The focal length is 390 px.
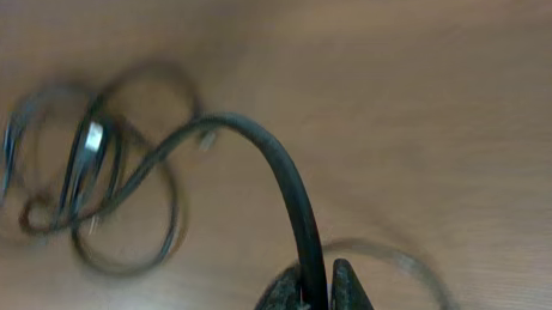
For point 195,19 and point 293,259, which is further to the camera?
point 195,19

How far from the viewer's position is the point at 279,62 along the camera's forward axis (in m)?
0.37

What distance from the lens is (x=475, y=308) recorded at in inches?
11.32

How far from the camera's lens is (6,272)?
1.579 feet

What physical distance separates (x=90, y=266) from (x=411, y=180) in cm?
34.8

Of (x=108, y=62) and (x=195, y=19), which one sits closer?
(x=195, y=19)

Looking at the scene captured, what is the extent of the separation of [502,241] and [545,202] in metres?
0.04

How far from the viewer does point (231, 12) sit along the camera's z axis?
40.0 cm

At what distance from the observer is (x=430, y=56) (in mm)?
320

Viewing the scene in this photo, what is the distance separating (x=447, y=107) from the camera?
31.0 centimetres

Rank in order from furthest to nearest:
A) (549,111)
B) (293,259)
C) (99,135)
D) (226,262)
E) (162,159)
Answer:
(99,135) → (162,159) → (226,262) → (293,259) → (549,111)

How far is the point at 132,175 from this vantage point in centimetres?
42.6

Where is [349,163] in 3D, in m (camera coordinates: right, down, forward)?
(0.065, 0.007, 0.338)

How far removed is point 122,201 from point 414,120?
309 mm

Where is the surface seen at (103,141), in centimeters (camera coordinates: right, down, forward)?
(-18.9, -1.5, 44.6)

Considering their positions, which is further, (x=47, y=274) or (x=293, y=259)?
(x=47, y=274)

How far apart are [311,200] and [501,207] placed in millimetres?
155

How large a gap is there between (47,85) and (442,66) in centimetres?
44.8

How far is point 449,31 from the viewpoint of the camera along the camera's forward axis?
316 mm

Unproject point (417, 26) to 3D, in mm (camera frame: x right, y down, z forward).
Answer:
(123, -111, 326)

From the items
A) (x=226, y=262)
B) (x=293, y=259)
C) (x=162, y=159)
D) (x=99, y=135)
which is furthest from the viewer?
(x=99, y=135)

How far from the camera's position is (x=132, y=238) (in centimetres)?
41.7

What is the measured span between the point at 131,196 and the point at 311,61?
23.6 cm
